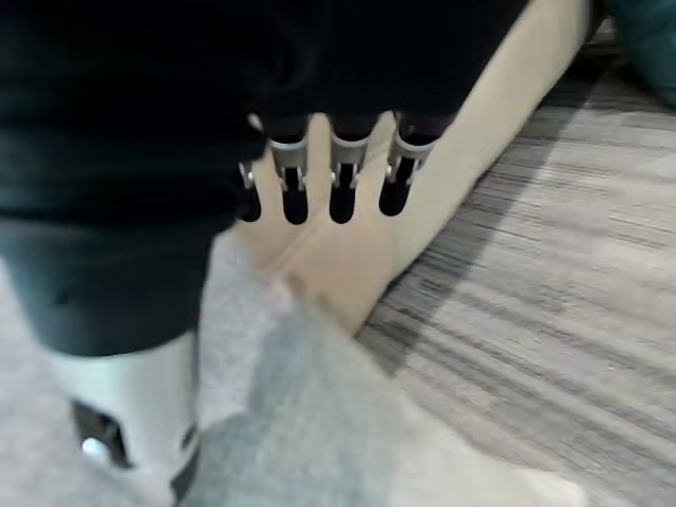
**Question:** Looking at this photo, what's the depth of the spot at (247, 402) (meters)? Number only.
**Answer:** 0.175

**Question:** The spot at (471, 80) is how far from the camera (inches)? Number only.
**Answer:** 2.8

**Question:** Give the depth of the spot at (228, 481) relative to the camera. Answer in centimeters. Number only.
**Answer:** 15.4

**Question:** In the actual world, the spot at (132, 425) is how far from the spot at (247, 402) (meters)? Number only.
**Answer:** 0.096

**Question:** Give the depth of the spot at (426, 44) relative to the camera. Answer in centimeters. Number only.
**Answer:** 6.1

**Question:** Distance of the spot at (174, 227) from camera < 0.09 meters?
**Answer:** Yes

